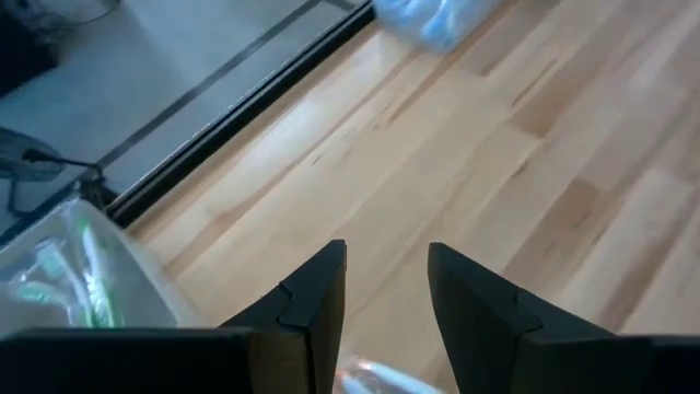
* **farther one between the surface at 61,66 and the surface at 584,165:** The surface at 61,66
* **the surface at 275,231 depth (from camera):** 34.8 centimetres
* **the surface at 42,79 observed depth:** 208.6 centimetres
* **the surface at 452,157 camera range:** 35.7 centimetres
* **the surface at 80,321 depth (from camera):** 27.8 centimetres
